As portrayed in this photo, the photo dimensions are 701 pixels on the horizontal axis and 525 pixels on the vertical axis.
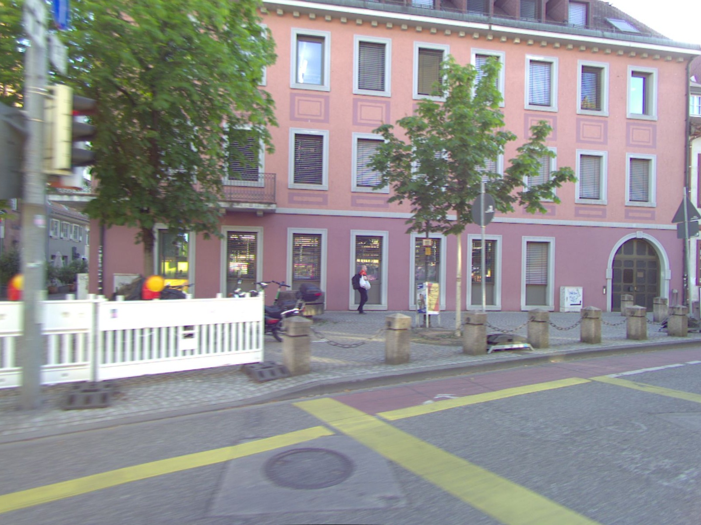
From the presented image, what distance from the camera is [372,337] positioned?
9.35m

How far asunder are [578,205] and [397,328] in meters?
15.2

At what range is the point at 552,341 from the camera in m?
9.02

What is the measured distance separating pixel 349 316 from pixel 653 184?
1509 centimetres

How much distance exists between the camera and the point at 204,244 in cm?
1542

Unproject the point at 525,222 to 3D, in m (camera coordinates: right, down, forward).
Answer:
(7.20, -1.58, 18.07)

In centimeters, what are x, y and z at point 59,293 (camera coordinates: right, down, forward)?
(-334, 34, 483)

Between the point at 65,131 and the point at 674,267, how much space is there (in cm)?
2305

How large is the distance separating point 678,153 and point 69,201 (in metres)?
25.0

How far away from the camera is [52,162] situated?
4.36 m

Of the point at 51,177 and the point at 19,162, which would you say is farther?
the point at 51,177

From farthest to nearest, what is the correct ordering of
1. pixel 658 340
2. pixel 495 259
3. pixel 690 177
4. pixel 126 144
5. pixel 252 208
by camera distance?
1. pixel 690 177
2. pixel 495 259
3. pixel 252 208
4. pixel 658 340
5. pixel 126 144

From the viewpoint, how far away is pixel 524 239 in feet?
59.8

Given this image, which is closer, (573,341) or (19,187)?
(19,187)

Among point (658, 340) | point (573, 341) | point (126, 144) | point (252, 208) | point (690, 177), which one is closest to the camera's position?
point (126, 144)

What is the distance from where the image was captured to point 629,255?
1932 centimetres

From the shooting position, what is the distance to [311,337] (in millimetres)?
8905

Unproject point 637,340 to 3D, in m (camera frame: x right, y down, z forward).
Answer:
(6.22, 1.63, 9.58)

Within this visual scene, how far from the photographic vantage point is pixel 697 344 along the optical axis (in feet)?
32.5

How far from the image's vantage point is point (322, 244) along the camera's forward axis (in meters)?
16.3

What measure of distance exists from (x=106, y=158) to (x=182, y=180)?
1.46 meters

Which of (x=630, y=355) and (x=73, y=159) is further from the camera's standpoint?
(x=630, y=355)

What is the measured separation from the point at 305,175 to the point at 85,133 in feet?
39.0
